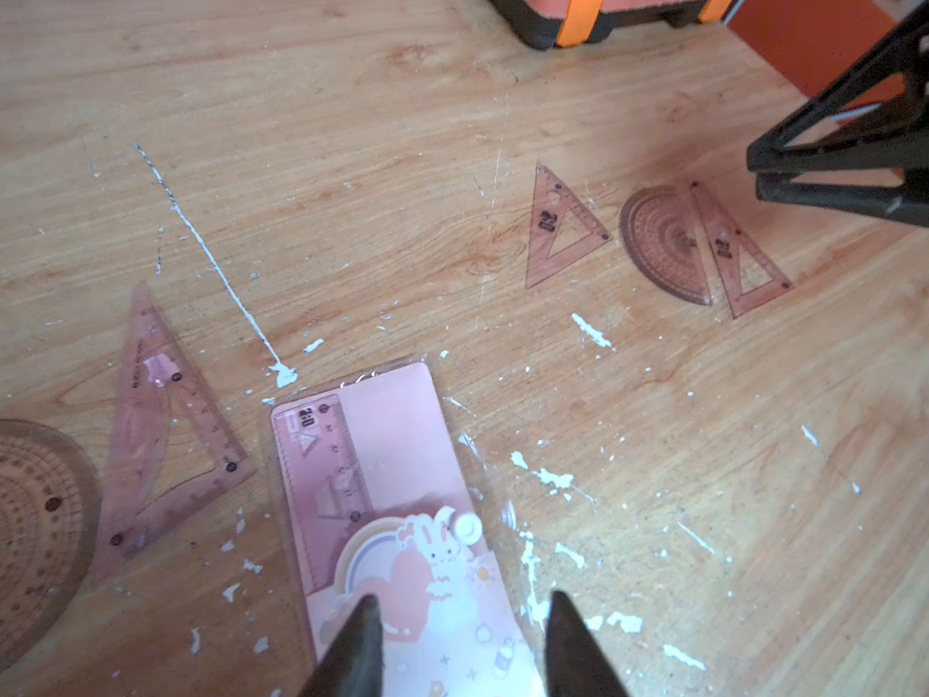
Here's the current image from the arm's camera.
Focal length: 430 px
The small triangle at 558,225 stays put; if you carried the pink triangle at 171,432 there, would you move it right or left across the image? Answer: right
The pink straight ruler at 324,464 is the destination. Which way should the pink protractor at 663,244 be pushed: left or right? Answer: left
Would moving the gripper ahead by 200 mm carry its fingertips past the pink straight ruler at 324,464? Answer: yep
